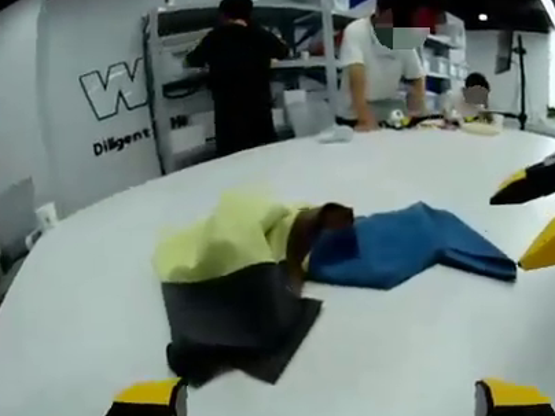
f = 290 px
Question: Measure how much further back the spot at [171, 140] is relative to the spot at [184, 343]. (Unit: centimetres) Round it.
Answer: 178 cm

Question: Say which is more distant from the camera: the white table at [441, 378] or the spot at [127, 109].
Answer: the spot at [127, 109]

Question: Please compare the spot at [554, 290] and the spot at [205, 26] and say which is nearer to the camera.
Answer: the spot at [554, 290]

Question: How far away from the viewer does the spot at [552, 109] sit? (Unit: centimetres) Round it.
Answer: 230 cm

